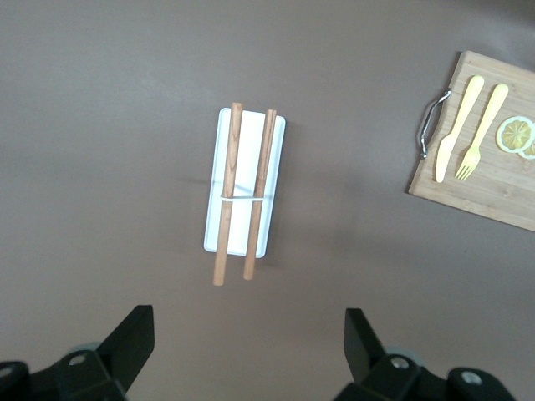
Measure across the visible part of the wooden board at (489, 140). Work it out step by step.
True size ~ 24.3 cm
Edge pixels: (468, 211), (512, 65)
Apparent size = sqrt((512 - 468)**2 + (211 - 65)**2) = 152 px
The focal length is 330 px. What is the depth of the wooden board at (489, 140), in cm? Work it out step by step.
Distance from the camera = focal length * true size / apparent size = 330 * 24.3 / 152 = 52.8 cm
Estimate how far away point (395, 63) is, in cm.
51.5
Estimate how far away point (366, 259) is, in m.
0.583
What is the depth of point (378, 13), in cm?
49.9
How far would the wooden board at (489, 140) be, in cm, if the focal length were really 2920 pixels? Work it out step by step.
Distance from the camera = focal length * true size / apparent size = 2920 * 24.3 / 152 = 466.8 cm
